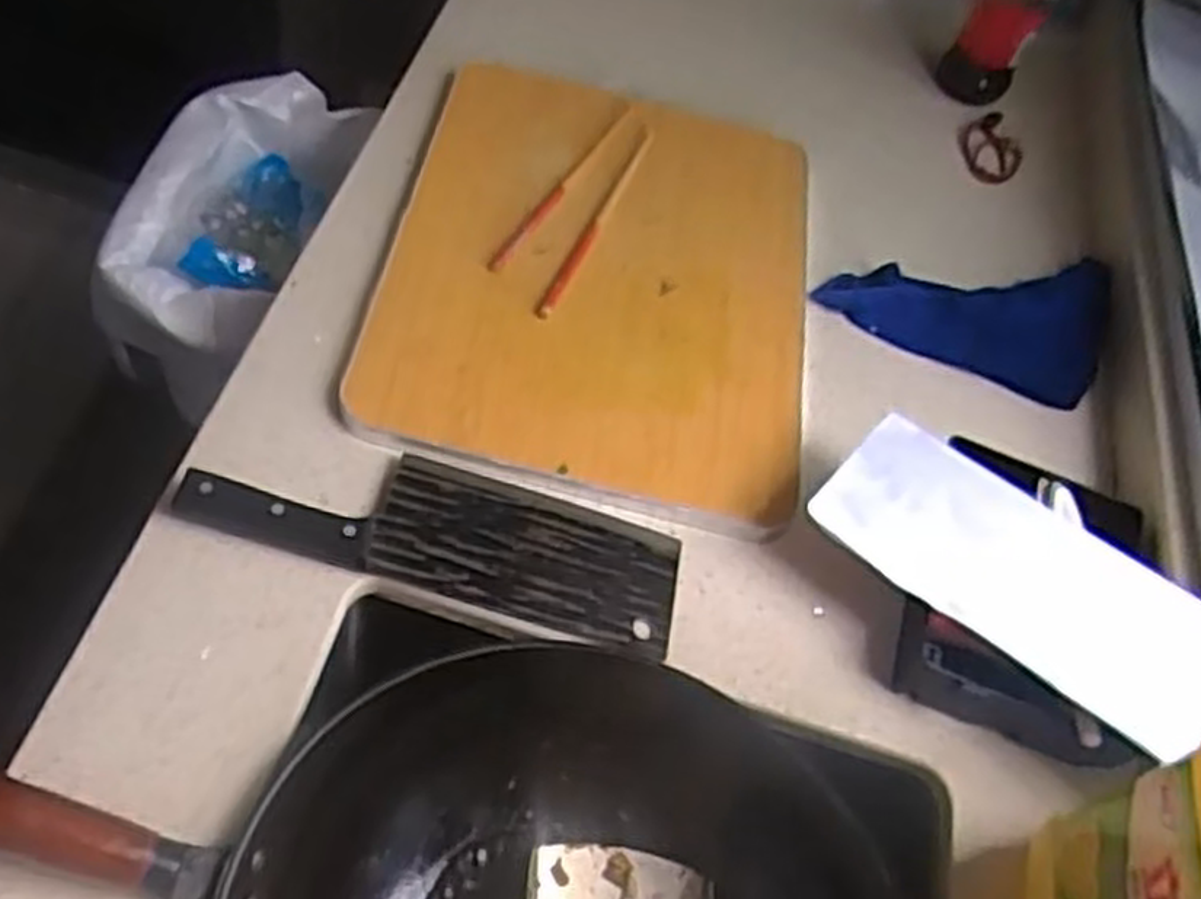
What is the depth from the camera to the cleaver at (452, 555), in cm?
65.6
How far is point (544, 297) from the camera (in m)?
0.790
